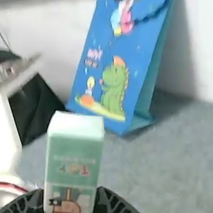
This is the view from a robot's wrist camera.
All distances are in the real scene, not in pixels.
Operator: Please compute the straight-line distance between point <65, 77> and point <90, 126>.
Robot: Close to 0.954 m.
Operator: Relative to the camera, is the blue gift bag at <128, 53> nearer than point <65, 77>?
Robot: yes
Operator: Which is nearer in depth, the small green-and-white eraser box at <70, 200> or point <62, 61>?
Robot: It's the small green-and-white eraser box at <70, 200>.
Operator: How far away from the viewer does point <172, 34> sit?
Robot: 0.611 m from the camera.
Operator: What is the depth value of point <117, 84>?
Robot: Around 0.627 m.
